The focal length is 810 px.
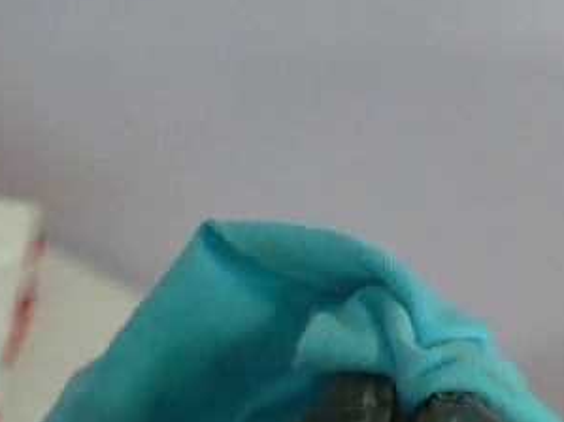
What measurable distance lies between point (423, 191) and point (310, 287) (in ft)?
2.242

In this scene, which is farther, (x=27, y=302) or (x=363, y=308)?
(x=27, y=302)

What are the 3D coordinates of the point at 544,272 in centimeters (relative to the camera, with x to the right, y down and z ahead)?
(29.0, 6.7, 86.1)

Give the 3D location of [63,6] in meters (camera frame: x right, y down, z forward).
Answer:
(-0.177, -0.169, 0.720)

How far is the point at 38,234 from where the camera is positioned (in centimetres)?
85.0

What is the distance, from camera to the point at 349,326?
4.98 inches

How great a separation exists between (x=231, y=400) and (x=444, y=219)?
2.311 ft

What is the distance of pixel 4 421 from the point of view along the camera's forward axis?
2.222 ft

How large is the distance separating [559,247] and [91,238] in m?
0.486

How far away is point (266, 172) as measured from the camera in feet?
2.636

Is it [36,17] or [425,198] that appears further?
[425,198]

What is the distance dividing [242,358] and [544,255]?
761 millimetres

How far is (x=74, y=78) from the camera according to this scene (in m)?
0.756

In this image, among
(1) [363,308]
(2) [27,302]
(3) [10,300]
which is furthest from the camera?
(2) [27,302]

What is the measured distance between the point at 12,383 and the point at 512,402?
65.9cm

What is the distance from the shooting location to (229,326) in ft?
0.473

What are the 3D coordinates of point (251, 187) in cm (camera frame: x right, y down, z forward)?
(-2.6, -2.2, 81.4)

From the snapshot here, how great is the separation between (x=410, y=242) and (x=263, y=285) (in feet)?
2.351

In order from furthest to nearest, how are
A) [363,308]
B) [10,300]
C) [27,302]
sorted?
[27,302] > [10,300] > [363,308]

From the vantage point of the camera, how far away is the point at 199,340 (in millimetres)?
146

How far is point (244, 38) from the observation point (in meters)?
0.726

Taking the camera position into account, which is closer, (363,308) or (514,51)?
(363,308)

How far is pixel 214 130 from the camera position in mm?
779
